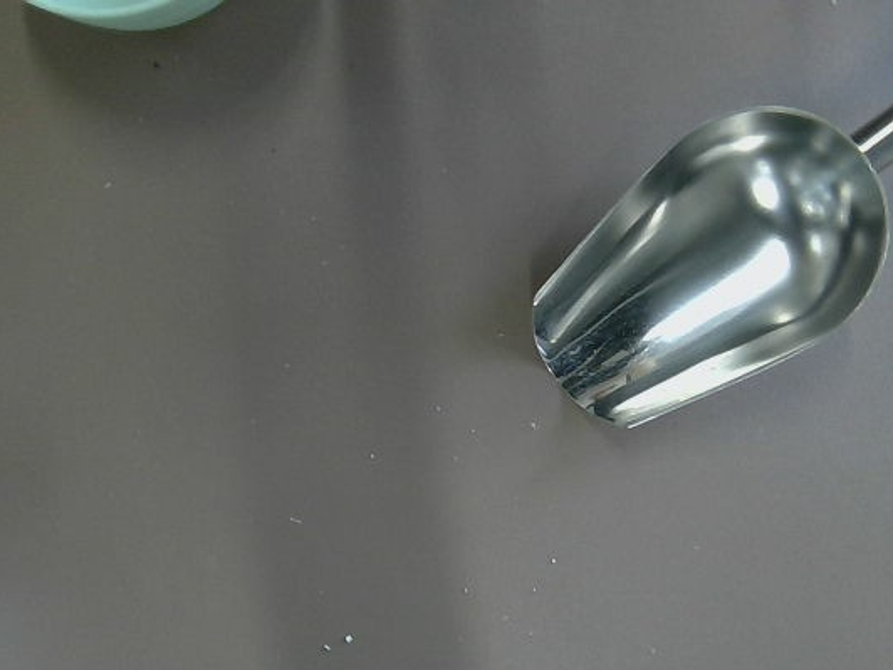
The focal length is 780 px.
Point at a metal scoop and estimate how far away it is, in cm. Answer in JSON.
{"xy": [715, 261], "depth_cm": 31.9}
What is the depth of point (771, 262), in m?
0.32
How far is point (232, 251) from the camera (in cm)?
35.2
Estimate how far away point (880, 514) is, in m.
0.35
